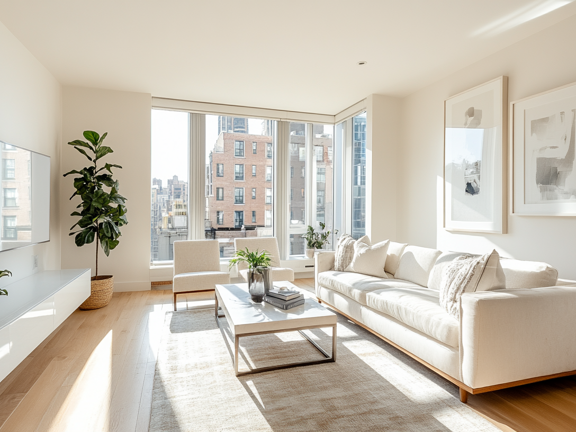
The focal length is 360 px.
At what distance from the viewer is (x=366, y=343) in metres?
3.12

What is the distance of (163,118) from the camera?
543 cm

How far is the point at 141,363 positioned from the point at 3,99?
104 inches

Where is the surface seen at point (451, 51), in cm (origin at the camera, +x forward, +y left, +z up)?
(364, -166, 167)

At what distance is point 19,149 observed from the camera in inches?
125

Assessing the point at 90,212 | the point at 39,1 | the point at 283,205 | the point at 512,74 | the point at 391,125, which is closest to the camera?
the point at 39,1

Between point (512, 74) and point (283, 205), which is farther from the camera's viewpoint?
point (283, 205)

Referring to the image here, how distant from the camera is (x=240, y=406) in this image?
83.0 inches

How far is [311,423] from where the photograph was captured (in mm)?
1946

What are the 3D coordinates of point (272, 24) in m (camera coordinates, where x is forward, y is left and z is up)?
(3.11, 0.13, 1.67)

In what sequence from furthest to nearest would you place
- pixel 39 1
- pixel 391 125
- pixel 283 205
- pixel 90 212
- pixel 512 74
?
1. pixel 283 205
2. pixel 391 125
3. pixel 90 212
4. pixel 512 74
5. pixel 39 1

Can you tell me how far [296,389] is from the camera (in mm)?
2325

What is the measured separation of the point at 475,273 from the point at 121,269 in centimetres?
441

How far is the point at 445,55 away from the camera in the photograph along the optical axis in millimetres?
3732

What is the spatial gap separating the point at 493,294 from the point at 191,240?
3.96 metres

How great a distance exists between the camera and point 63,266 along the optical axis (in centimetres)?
471

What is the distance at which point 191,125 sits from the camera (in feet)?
18.3

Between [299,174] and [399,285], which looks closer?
[399,285]

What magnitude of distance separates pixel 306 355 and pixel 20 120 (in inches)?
139

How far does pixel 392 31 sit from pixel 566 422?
313cm

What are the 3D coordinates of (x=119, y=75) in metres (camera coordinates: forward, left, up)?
(4.35, 2.07, 1.72)

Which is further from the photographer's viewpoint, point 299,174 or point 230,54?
point 299,174

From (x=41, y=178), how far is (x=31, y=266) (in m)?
0.93
